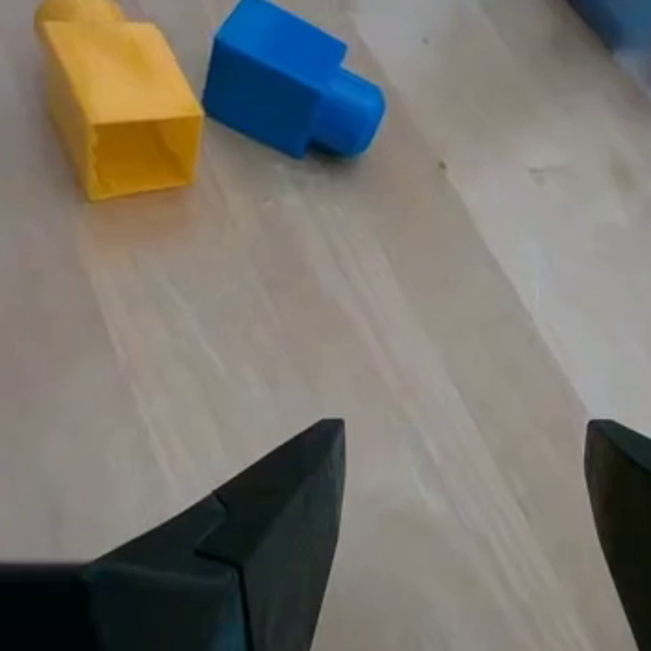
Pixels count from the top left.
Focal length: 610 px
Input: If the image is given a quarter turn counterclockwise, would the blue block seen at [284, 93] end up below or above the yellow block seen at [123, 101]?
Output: above
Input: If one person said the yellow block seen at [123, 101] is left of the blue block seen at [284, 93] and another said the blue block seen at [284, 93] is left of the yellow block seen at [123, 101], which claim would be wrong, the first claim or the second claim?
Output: the second claim
